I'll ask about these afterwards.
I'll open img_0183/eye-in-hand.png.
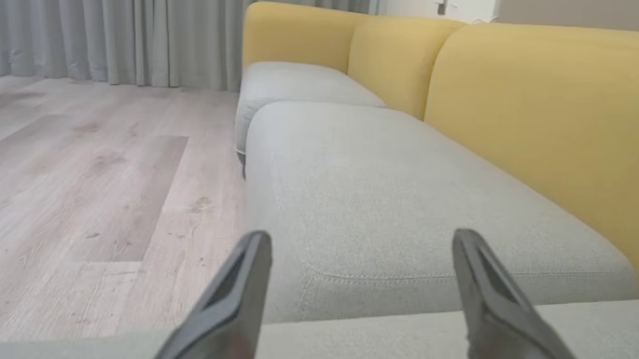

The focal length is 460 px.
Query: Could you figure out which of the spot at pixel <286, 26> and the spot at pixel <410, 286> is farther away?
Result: spot at pixel <286, 26>
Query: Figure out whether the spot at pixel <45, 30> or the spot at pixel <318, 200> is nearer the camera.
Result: spot at pixel <318, 200>
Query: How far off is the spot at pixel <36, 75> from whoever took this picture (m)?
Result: 3.36
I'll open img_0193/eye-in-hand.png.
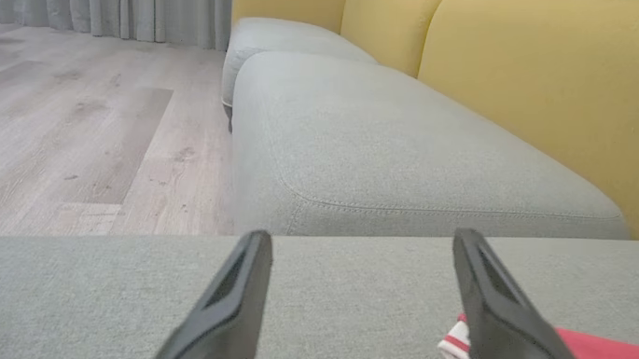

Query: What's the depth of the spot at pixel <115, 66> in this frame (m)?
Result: 2.49
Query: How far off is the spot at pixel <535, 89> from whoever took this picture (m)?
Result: 0.97
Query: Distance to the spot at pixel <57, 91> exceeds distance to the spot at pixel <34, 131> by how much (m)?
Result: 0.43
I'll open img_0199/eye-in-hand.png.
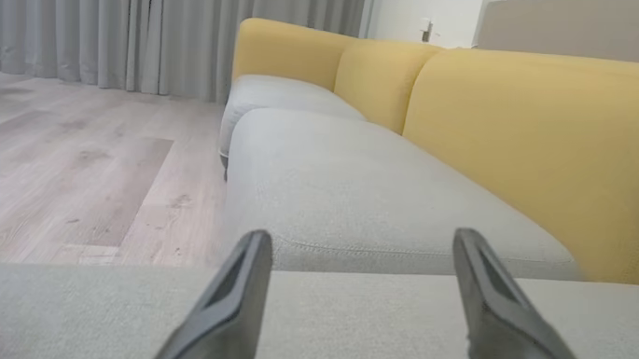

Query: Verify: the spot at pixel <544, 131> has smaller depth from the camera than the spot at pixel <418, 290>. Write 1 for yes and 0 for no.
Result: 0
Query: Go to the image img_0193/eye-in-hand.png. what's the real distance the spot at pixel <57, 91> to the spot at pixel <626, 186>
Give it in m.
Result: 2.00
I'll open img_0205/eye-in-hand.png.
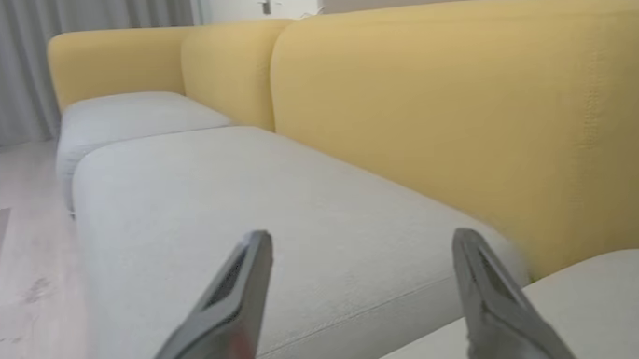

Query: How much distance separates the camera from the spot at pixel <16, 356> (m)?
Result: 1.00
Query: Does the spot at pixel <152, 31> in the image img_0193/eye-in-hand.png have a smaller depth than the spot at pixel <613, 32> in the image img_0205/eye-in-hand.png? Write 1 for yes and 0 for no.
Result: 0
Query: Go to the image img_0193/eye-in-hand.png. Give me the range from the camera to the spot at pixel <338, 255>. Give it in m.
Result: 0.35
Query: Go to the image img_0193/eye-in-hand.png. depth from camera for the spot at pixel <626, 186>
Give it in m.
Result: 0.71
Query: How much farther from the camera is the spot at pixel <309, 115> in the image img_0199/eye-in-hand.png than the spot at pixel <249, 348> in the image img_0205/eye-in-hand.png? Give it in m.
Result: 1.37
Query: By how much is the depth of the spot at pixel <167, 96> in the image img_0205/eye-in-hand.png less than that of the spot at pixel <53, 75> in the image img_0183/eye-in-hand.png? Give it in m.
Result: 1.14
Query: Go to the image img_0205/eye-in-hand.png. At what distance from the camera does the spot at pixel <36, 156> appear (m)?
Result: 2.76
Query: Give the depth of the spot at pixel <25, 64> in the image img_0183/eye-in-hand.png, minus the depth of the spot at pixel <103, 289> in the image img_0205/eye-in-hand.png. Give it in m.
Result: 2.70
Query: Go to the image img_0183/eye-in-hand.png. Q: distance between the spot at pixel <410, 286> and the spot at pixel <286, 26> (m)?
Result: 2.37
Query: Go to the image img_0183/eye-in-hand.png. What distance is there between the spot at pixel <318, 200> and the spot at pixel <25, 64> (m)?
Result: 3.39
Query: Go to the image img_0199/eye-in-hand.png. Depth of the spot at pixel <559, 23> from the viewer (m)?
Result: 1.41
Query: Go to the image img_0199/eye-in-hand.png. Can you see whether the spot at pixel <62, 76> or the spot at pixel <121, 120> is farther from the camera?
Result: spot at pixel <62, 76>
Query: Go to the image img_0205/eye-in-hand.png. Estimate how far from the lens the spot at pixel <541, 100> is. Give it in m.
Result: 0.63
